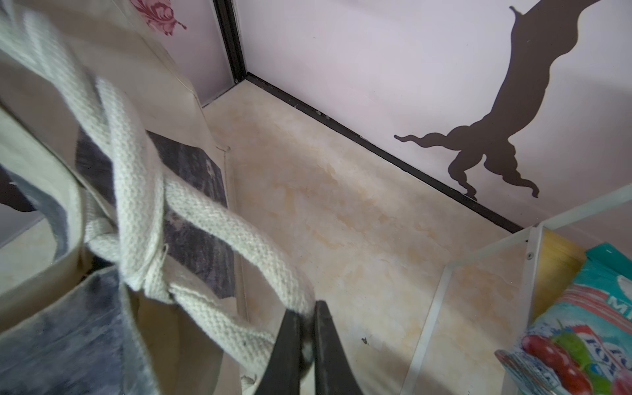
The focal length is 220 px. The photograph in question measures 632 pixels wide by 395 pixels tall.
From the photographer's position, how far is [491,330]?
31.6 centimetres

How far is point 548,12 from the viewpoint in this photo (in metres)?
0.251

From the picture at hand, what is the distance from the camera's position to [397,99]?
422 millimetres

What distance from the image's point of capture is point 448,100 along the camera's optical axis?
0.371 meters

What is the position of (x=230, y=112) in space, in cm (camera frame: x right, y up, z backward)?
(-18.2, 16.8, -52.9)

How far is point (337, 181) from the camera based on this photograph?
1.442 feet

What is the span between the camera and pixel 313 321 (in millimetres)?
82

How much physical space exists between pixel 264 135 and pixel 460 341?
477 millimetres

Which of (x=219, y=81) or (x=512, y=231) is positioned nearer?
(x=512, y=231)

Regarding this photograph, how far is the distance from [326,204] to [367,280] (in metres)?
0.140

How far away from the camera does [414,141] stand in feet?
1.486

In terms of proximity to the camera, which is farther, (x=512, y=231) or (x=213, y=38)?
(x=213, y=38)

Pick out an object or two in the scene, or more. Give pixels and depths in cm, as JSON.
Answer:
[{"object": "back wall", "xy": [376, 68], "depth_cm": 40.8}]

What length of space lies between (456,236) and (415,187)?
10.5cm

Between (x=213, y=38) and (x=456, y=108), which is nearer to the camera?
(x=456, y=108)

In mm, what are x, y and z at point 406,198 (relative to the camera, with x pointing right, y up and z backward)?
(190, -20, -422)

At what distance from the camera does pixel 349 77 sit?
1.491ft

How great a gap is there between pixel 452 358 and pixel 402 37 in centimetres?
44.6
